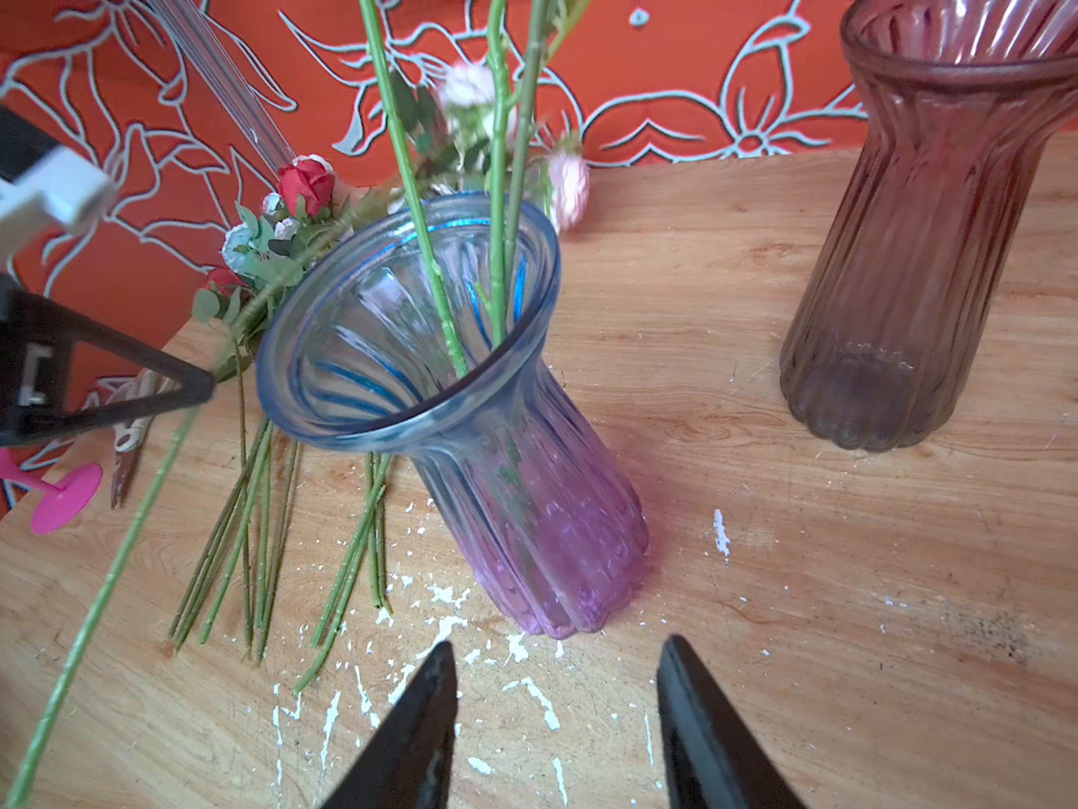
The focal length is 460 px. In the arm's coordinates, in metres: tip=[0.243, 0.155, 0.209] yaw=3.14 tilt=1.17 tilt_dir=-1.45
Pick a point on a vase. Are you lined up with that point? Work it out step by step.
Vase: at (975, 75)
Going straight down, the gripper lands at: (669, 751)
Error right in the picture ≈ 0.140 m
Error up in the picture ≈ 0.146 m
Picture right, in the arm's axes = (cos(yaw), sin(yaw)) = (cos(3.14), sin(3.14)) = (-1.000, 0.002)
Picture up, in the arm's axes = (-sin(yaw), cos(yaw)) = (-0.002, -1.000)
Move = error right · picture right + error up · picture up = 0.140 · (-1.000, 0.002) + 0.146 · (-0.002, -1.000) = (-0.140, -0.146) m
Target = tip + move = (0.243, 0.155) + (-0.140, -0.146) = (0.103, 0.009) m
Length of the move = √((-0.140)² + (-0.146)²) = 0.202 m
Lined up (within 0.02 m)? 0.202 ≥ 0.02, so no
